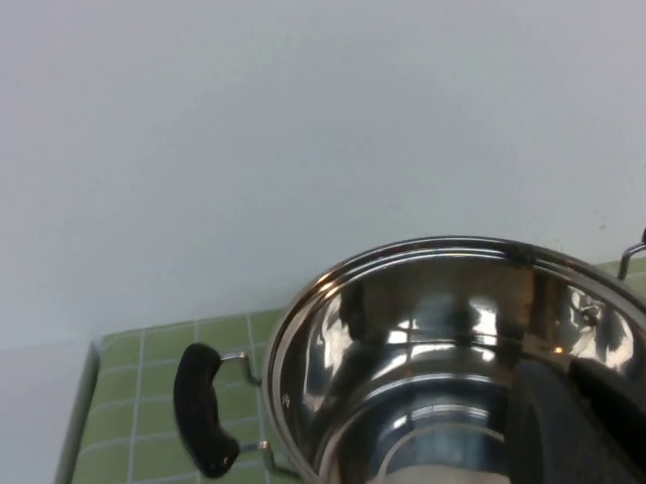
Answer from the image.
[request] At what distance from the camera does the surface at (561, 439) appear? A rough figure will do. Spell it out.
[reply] three inches
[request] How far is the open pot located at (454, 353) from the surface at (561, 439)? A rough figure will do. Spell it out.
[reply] sixteen inches
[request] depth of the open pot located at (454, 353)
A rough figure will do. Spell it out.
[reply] nineteen inches
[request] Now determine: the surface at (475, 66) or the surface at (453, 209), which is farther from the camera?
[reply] the surface at (453, 209)
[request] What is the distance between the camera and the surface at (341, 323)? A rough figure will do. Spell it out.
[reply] seventeen inches
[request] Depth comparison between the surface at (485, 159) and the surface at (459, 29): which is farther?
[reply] the surface at (485, 159)
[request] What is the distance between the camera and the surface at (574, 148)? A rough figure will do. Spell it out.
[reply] twenty inches
